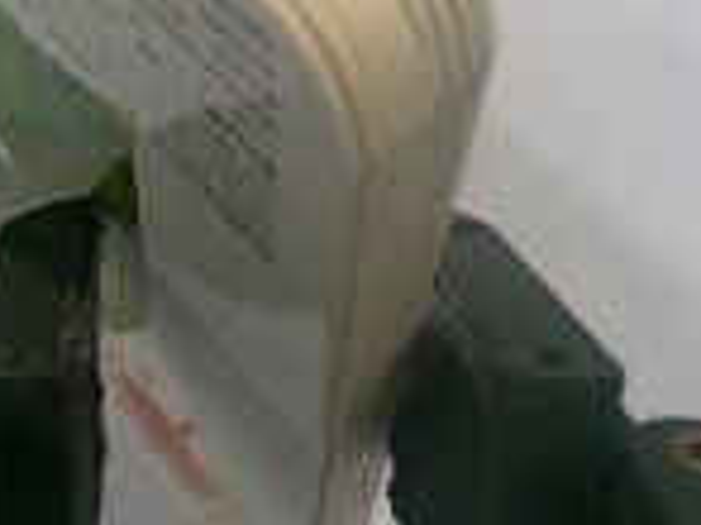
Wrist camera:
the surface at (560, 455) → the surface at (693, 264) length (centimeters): 13.7
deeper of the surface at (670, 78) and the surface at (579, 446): surface at (670, 78)
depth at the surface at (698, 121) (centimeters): 22.6
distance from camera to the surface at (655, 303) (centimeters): 20.4
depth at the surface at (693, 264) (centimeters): 20.9
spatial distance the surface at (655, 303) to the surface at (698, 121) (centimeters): 4.5
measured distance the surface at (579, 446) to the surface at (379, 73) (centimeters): 3.6
